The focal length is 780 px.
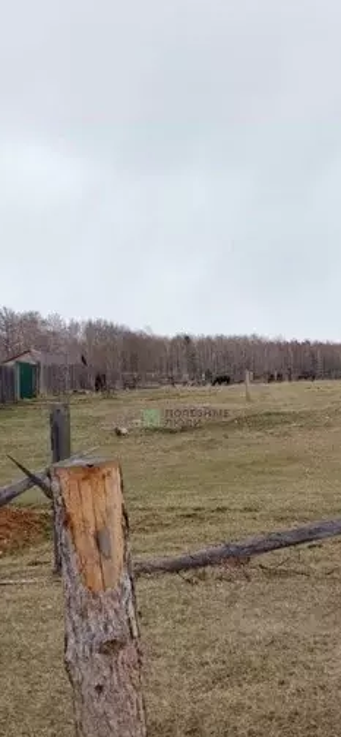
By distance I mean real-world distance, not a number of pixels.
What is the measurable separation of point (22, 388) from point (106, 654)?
154ft

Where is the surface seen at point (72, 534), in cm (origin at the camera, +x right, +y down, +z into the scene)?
(-25, 43, 201)

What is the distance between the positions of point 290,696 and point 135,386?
195 feet

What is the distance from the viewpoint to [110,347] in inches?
2750

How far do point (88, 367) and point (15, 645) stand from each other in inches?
2186

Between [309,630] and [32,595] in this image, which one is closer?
[309,630]

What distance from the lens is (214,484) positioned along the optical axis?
1354cm

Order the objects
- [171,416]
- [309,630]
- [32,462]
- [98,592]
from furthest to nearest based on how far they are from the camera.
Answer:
[171,416]
[32,462]
[309,630]
[98,592]

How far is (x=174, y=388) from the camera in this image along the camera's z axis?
58006mm

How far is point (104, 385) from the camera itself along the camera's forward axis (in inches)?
2304

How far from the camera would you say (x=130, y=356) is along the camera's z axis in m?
73.2

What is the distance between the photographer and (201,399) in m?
39.2

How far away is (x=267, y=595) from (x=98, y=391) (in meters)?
50.8

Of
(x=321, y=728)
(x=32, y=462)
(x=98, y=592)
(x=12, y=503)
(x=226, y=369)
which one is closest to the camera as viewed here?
(x=98, y=592)

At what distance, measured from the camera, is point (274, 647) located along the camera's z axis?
208 inches

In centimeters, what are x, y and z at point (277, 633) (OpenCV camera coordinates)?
(77, 192, 553)

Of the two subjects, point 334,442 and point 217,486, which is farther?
point 334,442

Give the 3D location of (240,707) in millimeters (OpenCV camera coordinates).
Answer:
(399, 1931, 4333)

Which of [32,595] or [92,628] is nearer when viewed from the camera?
[92,628]

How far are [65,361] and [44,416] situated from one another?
27671 mm

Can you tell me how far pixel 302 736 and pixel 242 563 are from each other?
3.26m

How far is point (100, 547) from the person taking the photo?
2.01m

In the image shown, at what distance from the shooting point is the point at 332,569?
724cm
